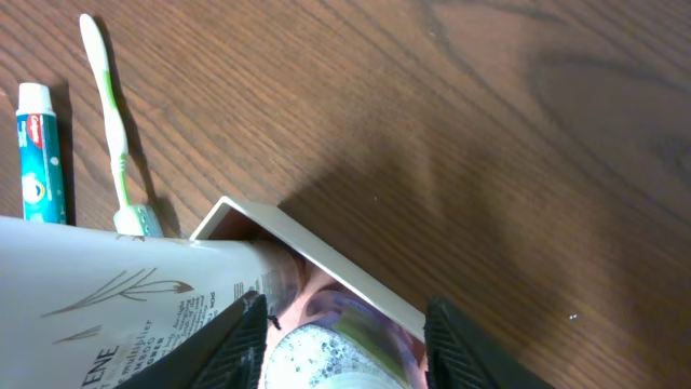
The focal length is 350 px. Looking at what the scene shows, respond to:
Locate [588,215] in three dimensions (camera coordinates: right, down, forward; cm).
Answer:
(16.5, 1.5, 23.3)

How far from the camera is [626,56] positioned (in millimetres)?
241

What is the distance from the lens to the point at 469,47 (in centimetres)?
24.9

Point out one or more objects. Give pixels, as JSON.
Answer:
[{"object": "container wall", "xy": [325, 254]}, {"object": "tube", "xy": [109, 314]}]

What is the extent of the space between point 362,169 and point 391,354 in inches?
5.12

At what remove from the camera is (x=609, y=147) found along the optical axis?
236 millimetres

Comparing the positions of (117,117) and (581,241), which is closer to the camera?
(581,241)

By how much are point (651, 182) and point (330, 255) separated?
0.220 meters

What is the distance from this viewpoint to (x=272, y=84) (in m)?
0.256

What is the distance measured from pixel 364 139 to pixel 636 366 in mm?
229

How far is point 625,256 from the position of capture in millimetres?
229

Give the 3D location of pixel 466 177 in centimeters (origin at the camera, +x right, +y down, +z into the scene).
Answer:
(8.6, -1.0, 24.0)

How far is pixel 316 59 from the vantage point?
25.6cm

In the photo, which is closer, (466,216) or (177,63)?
(466,216)

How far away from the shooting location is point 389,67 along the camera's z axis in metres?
0.251

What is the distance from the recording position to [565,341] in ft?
0.742

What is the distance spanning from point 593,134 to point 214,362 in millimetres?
270
